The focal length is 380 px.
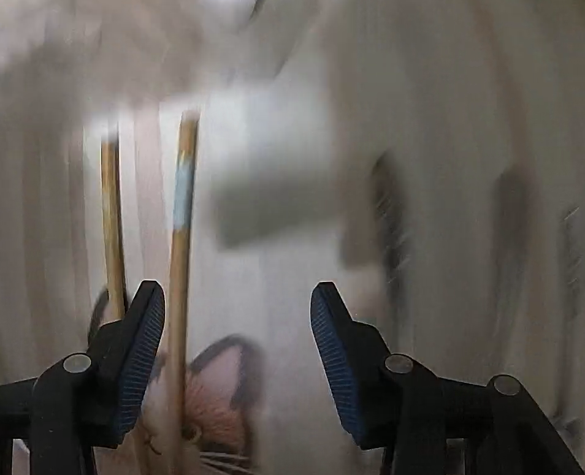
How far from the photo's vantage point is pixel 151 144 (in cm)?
16.5

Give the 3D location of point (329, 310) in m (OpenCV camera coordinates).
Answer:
(0.010, 0.020, 0.102)

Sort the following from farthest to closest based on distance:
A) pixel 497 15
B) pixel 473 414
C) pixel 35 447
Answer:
1. pixel 497 15
2. pixel 473 414
3. pixel 35 447

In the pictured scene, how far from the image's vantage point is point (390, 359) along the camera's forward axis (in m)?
0.083

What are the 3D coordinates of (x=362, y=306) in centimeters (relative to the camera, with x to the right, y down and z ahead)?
(2.9, 2.9, 15.6)

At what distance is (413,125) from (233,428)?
15.8cm

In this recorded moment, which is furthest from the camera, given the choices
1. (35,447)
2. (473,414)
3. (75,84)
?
(75,84)

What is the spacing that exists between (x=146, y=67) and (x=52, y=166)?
0.247ft

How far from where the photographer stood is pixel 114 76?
166 millimetres

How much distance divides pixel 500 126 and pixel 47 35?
0.844 ft

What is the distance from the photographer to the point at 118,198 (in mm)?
167

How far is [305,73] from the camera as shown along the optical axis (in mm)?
157

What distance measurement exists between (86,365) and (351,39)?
0.161 metres

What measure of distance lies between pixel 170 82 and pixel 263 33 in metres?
0.051

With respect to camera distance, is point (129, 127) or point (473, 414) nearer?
point (473, 414)

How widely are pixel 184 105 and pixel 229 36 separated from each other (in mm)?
40

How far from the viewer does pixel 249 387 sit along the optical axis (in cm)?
16.2

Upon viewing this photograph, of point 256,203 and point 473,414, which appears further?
point 256,203

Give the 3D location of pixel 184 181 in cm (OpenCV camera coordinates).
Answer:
(-4.8, -2.5, 16.3)

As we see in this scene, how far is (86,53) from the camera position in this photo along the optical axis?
169mm

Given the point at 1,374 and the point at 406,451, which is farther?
the point at 1,374

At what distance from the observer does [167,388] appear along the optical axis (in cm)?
16.5

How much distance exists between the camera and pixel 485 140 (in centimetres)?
14.9
